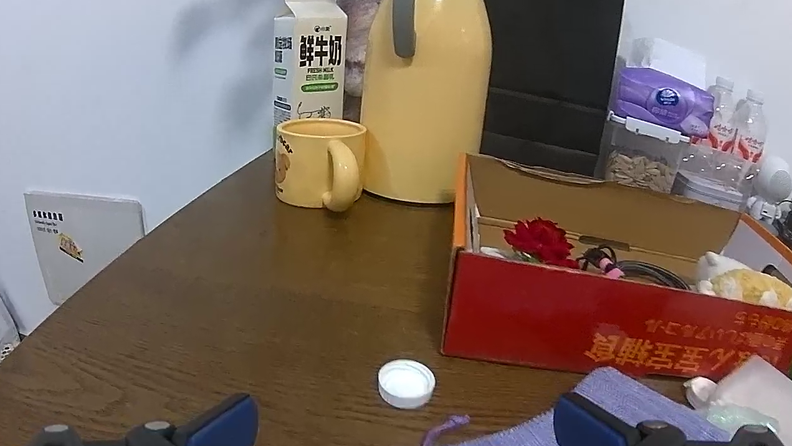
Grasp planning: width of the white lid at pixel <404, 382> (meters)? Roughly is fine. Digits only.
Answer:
0.03
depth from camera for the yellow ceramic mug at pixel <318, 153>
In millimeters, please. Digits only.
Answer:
435
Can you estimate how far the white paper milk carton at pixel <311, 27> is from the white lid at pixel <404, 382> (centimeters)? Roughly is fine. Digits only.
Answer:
45
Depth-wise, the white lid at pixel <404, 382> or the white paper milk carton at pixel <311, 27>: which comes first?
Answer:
white lid
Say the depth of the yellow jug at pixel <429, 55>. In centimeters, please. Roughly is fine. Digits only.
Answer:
42
